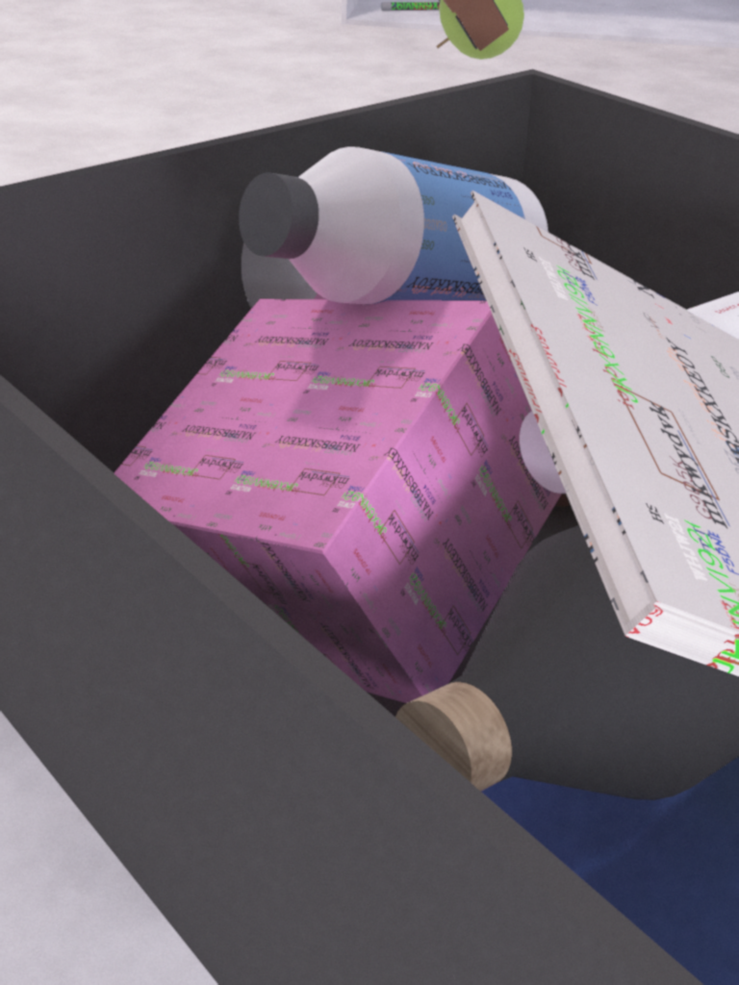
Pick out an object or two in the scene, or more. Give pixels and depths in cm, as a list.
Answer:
- box (356, 477): 40.9 cm

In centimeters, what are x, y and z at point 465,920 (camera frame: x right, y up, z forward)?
(2.0, -8.8, 25.0)

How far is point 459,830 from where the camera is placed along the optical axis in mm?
239

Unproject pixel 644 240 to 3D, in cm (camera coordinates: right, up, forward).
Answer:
(14.8, 13.5, 65.5)

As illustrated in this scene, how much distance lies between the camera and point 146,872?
0.413 meters

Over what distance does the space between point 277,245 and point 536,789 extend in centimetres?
22.0

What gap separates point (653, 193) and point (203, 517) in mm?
337

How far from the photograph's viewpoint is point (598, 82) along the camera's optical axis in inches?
50.24

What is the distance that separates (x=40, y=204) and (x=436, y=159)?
0.231 meters

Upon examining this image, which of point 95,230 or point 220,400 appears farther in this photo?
point 95,230

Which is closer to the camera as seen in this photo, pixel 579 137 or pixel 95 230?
pixel 95 230

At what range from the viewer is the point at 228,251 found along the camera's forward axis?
1.951 ft

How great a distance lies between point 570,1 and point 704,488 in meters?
1.434

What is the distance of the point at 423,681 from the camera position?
437 mm

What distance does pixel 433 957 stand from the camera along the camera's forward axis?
26.7 cm

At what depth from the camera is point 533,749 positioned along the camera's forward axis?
335 mm

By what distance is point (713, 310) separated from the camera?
1.451 ft

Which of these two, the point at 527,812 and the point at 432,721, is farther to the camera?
the point at 527,812
